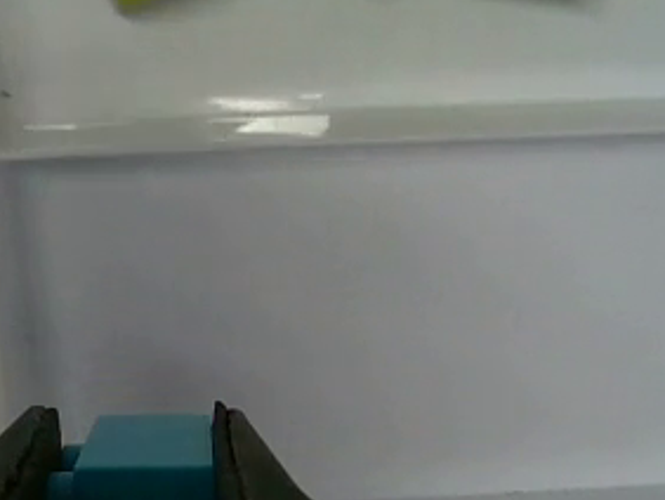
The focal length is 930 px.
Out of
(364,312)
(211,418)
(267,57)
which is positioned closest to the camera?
(211,418)

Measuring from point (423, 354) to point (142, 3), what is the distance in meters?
0.10

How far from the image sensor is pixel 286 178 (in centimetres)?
20.8

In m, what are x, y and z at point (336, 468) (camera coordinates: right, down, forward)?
(0.001, 0.055, 0.234)

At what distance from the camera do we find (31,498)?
10.4 cm

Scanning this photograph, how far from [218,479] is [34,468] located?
23 millimetres

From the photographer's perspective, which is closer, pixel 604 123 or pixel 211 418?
pixel 211 418

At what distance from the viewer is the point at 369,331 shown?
8.84 inches

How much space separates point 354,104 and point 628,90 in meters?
0.06

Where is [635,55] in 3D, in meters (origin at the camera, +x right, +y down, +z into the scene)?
(0.064, -0.041, 0.216)

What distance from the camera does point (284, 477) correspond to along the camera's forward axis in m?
0.11

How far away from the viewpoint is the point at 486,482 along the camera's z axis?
9.57 inches

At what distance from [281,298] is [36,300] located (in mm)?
57

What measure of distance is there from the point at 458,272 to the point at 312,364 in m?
0.04

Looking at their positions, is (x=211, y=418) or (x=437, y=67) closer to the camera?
(x=211, y=418)

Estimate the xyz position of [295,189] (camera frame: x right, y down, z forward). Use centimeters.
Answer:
(-0.9, -1.3, 20.9)

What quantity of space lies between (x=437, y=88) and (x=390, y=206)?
0.03 metres

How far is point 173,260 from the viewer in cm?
21.0

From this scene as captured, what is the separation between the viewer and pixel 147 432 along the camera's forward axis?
0.13m

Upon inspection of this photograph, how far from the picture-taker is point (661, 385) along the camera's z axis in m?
0.24

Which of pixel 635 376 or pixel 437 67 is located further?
pixel 635 376

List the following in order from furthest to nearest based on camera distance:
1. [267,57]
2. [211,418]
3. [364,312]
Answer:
1. [364,312]
2. [267,57]
3. [211,418]

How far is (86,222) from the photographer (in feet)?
0.67
